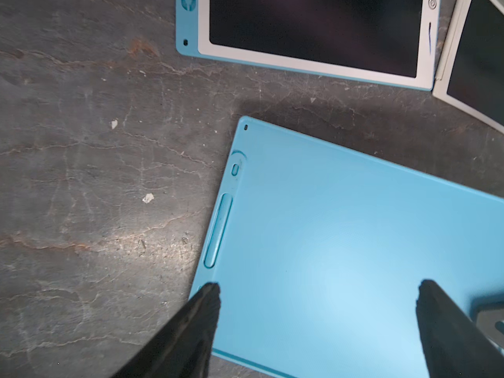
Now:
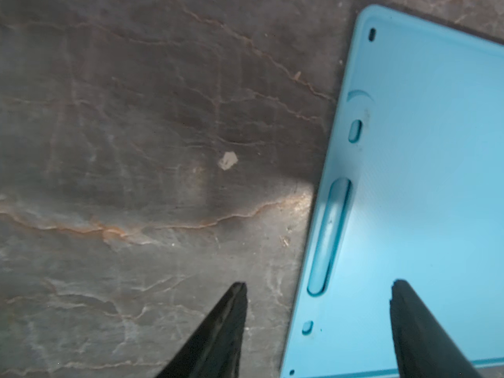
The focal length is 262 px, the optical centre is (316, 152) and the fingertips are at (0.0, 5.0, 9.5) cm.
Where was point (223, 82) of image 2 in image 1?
[144, 161]
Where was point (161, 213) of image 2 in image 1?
[110, 231]
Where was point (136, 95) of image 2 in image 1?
[99, 171]
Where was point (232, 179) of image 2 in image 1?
[151, 208]
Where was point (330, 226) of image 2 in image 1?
[219, 222]
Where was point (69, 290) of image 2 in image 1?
[50, 287]
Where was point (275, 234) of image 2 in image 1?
[178, 236]
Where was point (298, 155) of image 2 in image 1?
[187, 191]
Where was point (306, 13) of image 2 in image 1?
[183, 127]
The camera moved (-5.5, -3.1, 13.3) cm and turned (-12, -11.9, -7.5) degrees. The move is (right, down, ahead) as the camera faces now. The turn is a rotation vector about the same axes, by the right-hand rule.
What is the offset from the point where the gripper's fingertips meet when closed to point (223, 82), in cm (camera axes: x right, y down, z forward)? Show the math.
Same point in image 1: (144, 161)
Lens distortion: small
Corrected for the turn = (144, 161) rotated by (12, 11.9, 7.5) degrees = (214, 90)
Disparity in x = 214 − 223 = -9 px, too small to triangulate
Depth by eye ≈ 9.8 cm
Right of the camera ≈ -3.5 cm
Down from the camera ≈ -2.4 cm
Offset = (right, down, depth) − fingertips = (-3.5, -2.4, 9.8) − (0.0, 5.0, 9.5) = (-3.5, -7.4, 0.3) cm
Is that point where the fingertips would close? no
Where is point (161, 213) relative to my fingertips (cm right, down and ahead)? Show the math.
Same point in image 1: (110, 231)
Lens distortion: small, but non-square pixels can throw off triangulation
Depth by eye ≈ 10.8 cm
Right of the camera = (x − centre x) × depth / focal length = (161 − 316) × 10.8 / 262 = -6.4 cm
Down from the camera = (y − centre y) × depth / focal length = (213 − 152) × 10.8 / 262 = 2.5 cm
Offset = (right, down, depth) − fingertips = (-6.4, 2.5, 10.8) − (0.0, 5.0, 9.5) = (-6.4, -2.5, 1.3) cm
Is that point where the fingertips would close? no
